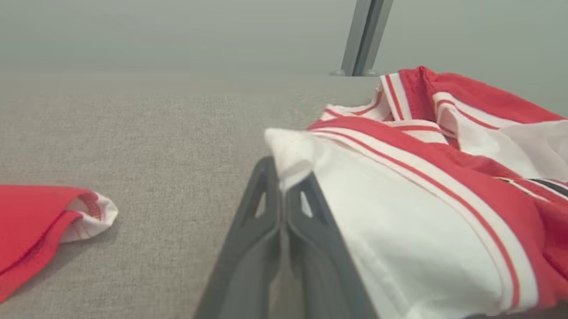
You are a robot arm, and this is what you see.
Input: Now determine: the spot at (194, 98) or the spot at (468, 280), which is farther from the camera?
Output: the spot at (194, 98)
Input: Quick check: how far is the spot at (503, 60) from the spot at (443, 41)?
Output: 15.2cm
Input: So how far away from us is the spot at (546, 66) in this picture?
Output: 77.9cm
